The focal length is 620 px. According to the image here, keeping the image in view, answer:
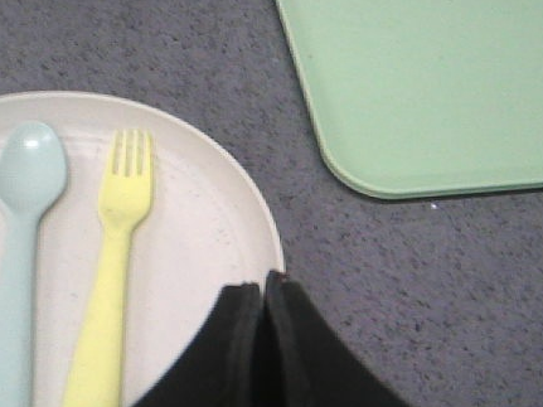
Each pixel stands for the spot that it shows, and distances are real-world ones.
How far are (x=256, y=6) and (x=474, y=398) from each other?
274 millimetres

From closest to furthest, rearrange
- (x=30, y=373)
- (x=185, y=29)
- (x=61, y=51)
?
(x=30, y=373) → (x=61, y=51) → (x=185, y=29)

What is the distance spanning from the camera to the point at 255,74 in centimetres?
37.3

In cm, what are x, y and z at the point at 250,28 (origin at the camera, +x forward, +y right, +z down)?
(39.7, -1.4, -11.4)

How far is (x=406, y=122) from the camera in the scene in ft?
1.197

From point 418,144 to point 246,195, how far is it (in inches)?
4.70

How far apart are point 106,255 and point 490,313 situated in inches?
7.23

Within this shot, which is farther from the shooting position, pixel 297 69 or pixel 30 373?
pixel 297 69

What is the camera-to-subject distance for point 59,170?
0.990 ft

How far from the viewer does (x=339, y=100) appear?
368 mm

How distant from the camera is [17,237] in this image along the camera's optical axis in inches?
11.06

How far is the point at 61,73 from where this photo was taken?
1.151 ft

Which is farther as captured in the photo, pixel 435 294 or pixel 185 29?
pixel 185 29

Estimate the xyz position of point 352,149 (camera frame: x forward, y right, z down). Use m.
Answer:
(0.348, 0.045, -0.031)

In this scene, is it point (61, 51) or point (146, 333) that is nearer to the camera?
point (146, 333)

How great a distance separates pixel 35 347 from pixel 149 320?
4.8 centimetres

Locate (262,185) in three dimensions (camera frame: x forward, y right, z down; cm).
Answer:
(32.7, -0.5, -0.9)

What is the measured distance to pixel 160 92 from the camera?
0.354 m

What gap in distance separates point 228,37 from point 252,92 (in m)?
0.049

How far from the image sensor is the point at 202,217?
0.304 m

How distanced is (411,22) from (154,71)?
0.180m

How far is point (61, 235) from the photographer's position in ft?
0.962

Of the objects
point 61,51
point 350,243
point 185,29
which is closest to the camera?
point 350,243
